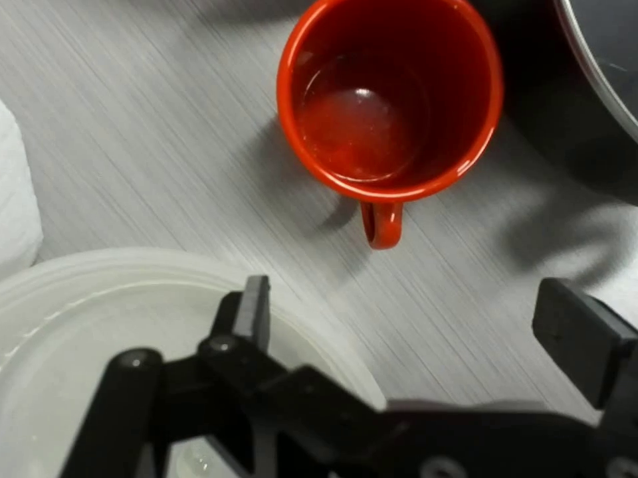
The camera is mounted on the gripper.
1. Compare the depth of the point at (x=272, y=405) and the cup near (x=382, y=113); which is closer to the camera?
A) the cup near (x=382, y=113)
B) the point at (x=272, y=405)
B)
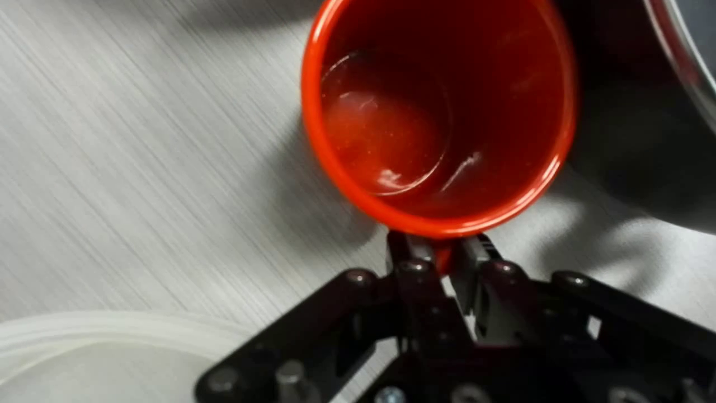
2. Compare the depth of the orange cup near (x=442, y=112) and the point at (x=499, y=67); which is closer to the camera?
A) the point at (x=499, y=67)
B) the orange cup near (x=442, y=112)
A)
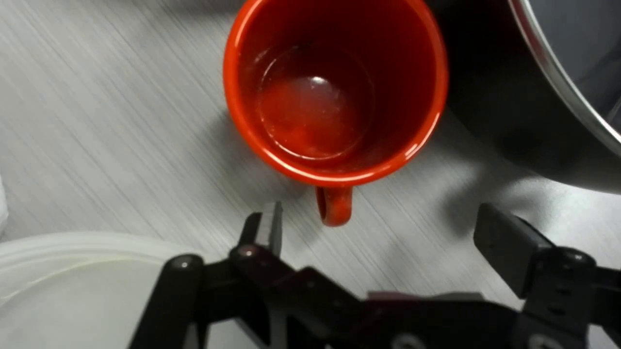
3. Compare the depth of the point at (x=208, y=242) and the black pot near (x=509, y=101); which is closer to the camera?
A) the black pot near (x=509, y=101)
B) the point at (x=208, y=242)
A)
